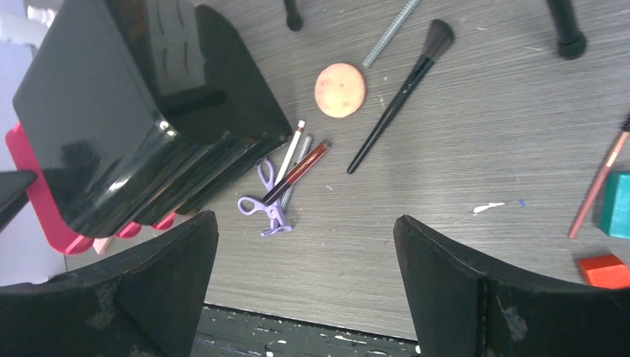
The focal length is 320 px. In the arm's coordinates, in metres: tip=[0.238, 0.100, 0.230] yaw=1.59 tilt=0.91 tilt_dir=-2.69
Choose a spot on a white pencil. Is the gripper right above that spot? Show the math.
White pencil: pixel (302, 123)
Spot straight below the gripper: (405, 184)
Error right in the image ≈ -0.120 m
Error up in the image ≈ 0.070 m
Image right, in the arm's axes = (cos(yaw), sin(yaw)) = (cos(1.59), sin(1.59)) = (-0.019, 1.000)
Image up, in the arm's axes = (-sin(yaw), cos(yaw)) = (-1.000, -0.019)
Move = error right × image right + error up × image up = -0.120 × (-0.019, 1.000) + 0.070 × (-1.000, -0.019) = (-0.068, -0.121) m
New position = tip + move = (0.238, 0.100) + (-0.068, -0.121) = (0.170, -0.021) m
Length of the move = √((-0.068)² + (-0.121)²) = 0.139 m
Lined up (within 0.02 m)? 0.139 ≥ 0.02, so no
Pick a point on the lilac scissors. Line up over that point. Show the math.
Lilac scissors: pixel (278, 223)
Spot straight below the gripper: (405, 184)
Error right in the image ≈ -0.154 m
Error up in the image ≈ -0.054 m
Image right, in the arm's axes = (cos(yaw), sin(yaw)) = (cos(1.59), sin(1.59)) = (-0.019, 1.000)
Image up, in the arm's axes = (-sin(yaw), cos(yaw)) = (-1.000, -0.019)
Move = error right × image right + error up × image up = -0.154 × (-0.019, 1.000) + (-0.054) × (-1.000, -0.019) = (0.057, -0.153) m
New position = tip + move = (0.238, 0.100) + (0.057, -0.153) = (0.295, -0.053) m
Length of the move = √(0.057² + (-0.153)²) = 0.163 m
Lined up to begin with (within 0.02 m)? 0.163 ≥ 0.02, so no
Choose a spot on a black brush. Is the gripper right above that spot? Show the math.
Black brush: pixel (440, 36)
Spot straight below the gripper: (405, 184)
Error right in the image ≈ 0.035 m
Error up in the image ≈ 0.142 m
Image right, in the arm's axes = (cos(yaw), sin(yaw)) = (cos(1.59), sin(1.59)) = (-0.019, 1.000)
Image up, in the arm's axes = (-sin(yaw), cos(yaw)) = (-1.000, -0.019)
Move = error right × image right + error up × image up = 0.035 × (-0.019, 1.000) + 0.142 × (-1.000, -0.019) = (-0.143, 0.032) m
New position = tip + move = (0.238, 0.100) + (-0.143, 0.032) = (0.095, 0.132) m
Length of the move = √((-0.143)² + 0.032²) = 0.147 m
Lined up (within 0.02 m)? 0.147 ≥ 0.02, so no
